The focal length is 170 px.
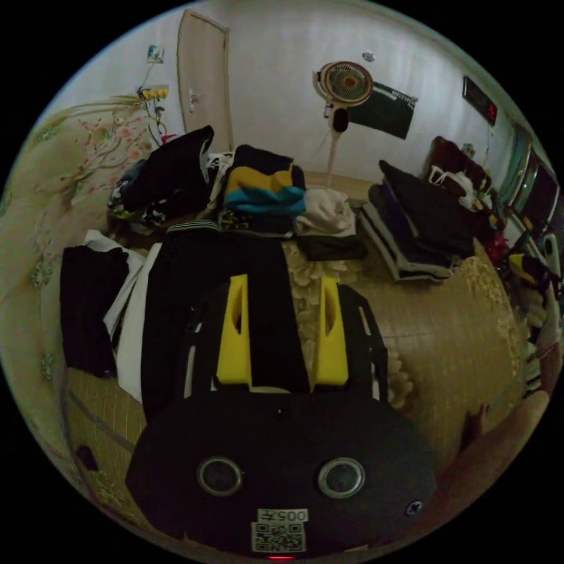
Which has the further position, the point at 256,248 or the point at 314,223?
the point at 314,223

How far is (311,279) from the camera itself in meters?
0.457

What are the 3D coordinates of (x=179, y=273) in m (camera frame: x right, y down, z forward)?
(-0.192, -0.025, 0.263)

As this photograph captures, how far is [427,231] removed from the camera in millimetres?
312

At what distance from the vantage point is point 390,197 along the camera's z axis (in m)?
0.440

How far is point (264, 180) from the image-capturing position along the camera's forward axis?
0.352 metres

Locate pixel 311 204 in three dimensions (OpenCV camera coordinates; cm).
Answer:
(8.6, -26.6, 49.1)

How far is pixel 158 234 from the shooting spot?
516mm

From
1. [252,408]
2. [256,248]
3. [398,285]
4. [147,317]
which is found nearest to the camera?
[252,408]

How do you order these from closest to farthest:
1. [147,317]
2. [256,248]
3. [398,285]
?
[147,317] < [256,248] < [398,285]

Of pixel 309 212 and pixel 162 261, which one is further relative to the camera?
pixel 309 212

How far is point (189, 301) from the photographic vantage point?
0.809 ft

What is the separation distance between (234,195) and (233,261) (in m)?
0.178

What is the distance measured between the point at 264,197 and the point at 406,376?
0.556 meters

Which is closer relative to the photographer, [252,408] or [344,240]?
[252,408]

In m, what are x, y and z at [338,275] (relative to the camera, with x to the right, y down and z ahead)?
(0.153, -0.033, 0.460)

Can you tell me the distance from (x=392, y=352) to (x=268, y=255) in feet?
1.227

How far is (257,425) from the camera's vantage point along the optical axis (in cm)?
4.2

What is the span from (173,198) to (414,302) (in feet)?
2.523

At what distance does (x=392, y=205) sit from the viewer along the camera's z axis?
1.413 ft

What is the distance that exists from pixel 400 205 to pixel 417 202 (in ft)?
0.187

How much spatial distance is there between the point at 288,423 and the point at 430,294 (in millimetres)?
637

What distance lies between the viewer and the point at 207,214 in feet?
1.477
